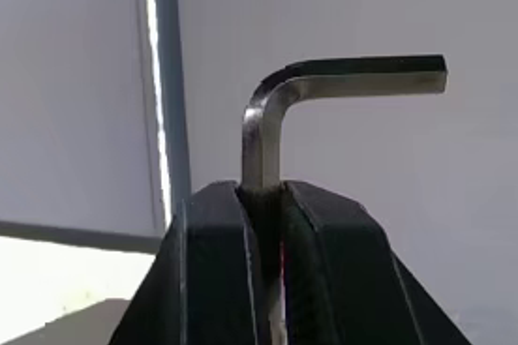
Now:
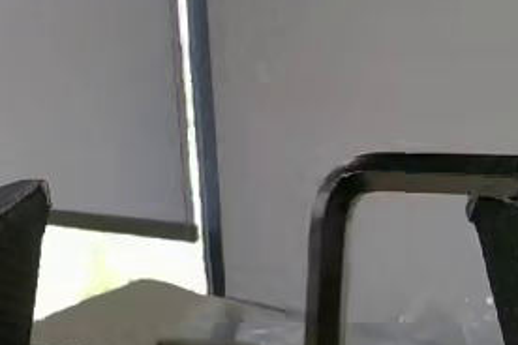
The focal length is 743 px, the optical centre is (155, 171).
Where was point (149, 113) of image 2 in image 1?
[119, 125]
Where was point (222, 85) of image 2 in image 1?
[191, 97]
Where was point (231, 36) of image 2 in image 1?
[200, 49]
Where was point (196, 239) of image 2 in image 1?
hidden
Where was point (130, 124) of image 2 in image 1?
[100, 137]
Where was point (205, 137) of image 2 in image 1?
[175, 150]
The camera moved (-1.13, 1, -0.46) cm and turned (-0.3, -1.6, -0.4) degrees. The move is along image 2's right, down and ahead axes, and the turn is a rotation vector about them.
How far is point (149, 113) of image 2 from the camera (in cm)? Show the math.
In image 1: (119, 125)
Lens distortion: small
Corrected for the turn = (119, 125) rotated by (0.3, 1.6, 0.4) degrees = (140, 121)
Disparity in x = 140 − 149 = -9 px, too small to triangulate
Estimated depth ≈ 91.0 cm
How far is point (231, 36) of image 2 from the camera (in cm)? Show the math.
In image 1: (200, 49)
Lens distortion: small
Corrected for the turn = (200, 49) rotated by (0.3, 1.6, 0.4) degrees = (222, 45)
Disparity in x = 222 − 231 = -9 px, too small to triangulate
Estimated depth ≈ 81.9 cm
